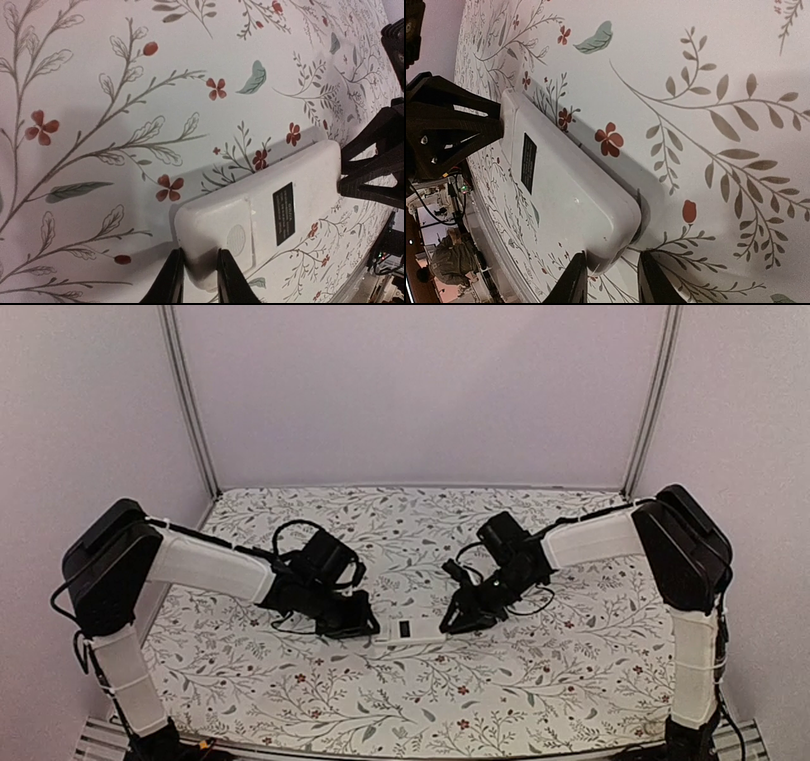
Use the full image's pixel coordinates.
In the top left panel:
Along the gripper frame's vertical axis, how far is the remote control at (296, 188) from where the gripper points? Around 1.6 cm up, I think.
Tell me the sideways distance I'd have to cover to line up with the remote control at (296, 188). 5.6 cm to the right to line up with the remote control at (296, 188).
